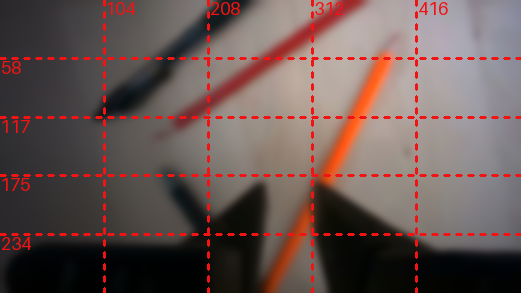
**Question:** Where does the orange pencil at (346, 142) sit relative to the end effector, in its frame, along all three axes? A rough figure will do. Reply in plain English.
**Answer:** The three-part move needed to put the fingertips on the orange pencil at (346, 142) is 2 inches to the right, 0 inches up and 2 inches forward.

